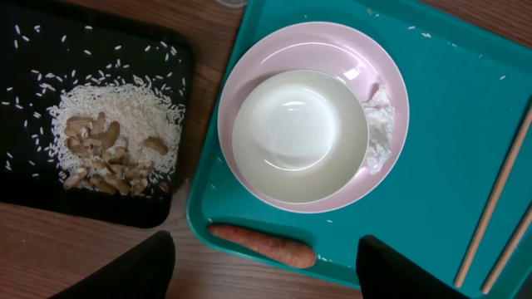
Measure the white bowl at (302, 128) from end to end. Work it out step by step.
Real size ≈ 12.6 cm
Endpoints: (263, 192), (338, 80)
Size in pixels = √((338 − 263)² + (192 − 80)²) = 135 px
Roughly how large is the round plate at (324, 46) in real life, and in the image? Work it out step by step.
Real size ≈ 18.6 cm
Endpoints: (313, 22), (313, 212)
Size in pixels = 212 − 22 = 190 px
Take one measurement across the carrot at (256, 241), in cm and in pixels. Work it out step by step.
Real size ≈ 12.4 cm
Endpoints: (209, 226), (315, 261)
Size in pixels = √((315 − 209)² + (261 − 226)²) = 112 px
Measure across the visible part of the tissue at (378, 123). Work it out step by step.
Real size ≈ 7.9 cm
Endpoints: (377, 90), (381, 169)
Size in pixels = √((381 − 377)² + (169 − 90)²) = 79 px
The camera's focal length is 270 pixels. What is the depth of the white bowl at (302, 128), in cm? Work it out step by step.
Distance = focal length × real size / size in pixels = 270 × 12.6 / 135 = 25.2 cm
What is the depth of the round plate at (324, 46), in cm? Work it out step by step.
Distance = focal length × real size / size in pixels = 270 × 18.6 / 190 = 26.4 cm
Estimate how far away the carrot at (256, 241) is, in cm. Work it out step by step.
Distance = focal length × real size / size in pixels = 270 × 12.4 / 112 = 29.9 cm
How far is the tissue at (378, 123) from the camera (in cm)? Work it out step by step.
Distance = focal length × real size / size in pixels = 270 × 7.9 / 79 = 27.0 cm
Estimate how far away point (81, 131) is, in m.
0.265
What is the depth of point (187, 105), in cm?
27.3
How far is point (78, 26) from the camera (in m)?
0.252
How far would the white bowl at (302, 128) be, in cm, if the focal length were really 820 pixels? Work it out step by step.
Distance = focal length × real size / size in pixels = 820 × 12.6 / 135 = 76.5 cm
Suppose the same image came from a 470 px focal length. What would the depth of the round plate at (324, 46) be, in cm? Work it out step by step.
Distance = focal length × real size / size in pixels = 470 × 18.6 / 190 = 46.0 cm
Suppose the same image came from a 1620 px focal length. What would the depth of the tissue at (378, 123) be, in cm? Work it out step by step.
Distance = focal length × real size / size in pixels = 1620 × 7.9 / 79 = 162.0 cm
